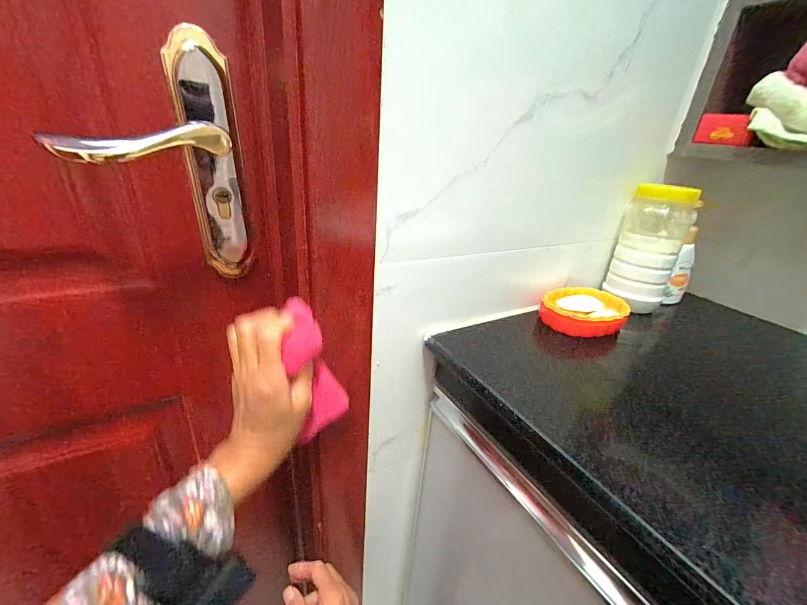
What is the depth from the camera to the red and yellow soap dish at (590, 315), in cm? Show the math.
Edge pixels: (538, 308), (630, 315)
Actual size parallel to the image plane ≈ 12.1 cm
Size in the image = sqrt((630 - 538)^2 + (315 - 308)^2) = 92 px
Focal length ≈ 360 px
Depth = focal length * actual size / size in the image = 360 * 12.1 / 92 = 47.3 cm
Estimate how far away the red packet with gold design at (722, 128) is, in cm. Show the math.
Edge pixels: (694, 134), (753, 136)
Actual size parallel to the image plane ≈ 7.5 cm
Size in the image = sqrt((753 - 694)^2 + (136 - 134)^2) = 59 px
Depth = focal length * actual size / size in the image = 360 * 7.5 / 59 = 45.8 cm
